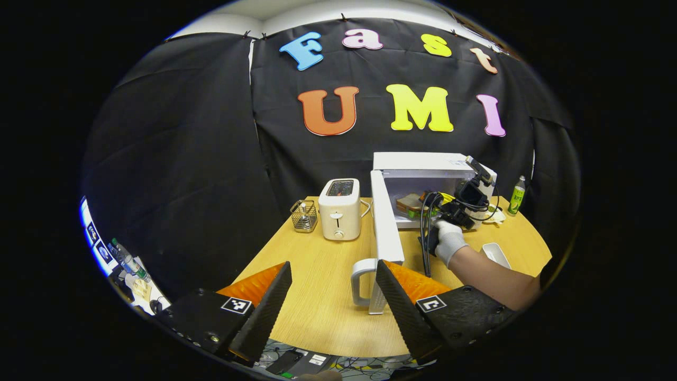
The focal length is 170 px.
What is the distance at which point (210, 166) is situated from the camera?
1.900ft

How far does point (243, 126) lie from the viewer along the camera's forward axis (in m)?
0.678

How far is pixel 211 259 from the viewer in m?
0.598

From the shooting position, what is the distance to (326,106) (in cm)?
71.4

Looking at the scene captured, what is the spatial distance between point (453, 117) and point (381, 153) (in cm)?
49.7

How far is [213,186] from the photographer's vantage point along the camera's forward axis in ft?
2.001

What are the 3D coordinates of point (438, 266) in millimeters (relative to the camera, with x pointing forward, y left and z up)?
(358, -274, -225)

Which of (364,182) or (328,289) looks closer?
(328,289)

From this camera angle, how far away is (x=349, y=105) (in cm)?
70.5

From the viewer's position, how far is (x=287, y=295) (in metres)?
0.326

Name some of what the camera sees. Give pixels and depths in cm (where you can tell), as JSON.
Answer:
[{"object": "round wooden table", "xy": [322, 297], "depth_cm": 32.2}, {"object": "toaster", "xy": [339, 216], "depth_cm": 46.2}, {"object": "wire basket", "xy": [304, 216]}, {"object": "microwave oven", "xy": [422, 175], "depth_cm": 42.3}]

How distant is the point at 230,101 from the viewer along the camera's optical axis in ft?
1.895

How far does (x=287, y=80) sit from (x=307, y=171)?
574mm

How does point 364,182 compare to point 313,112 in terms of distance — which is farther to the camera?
point 364,182

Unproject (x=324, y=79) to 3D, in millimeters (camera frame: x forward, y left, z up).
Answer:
(654, 65, 636)

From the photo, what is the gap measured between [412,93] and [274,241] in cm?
95.7

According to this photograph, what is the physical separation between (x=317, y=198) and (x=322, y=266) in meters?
0.453

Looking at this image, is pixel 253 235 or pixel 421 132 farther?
pixel 253 235
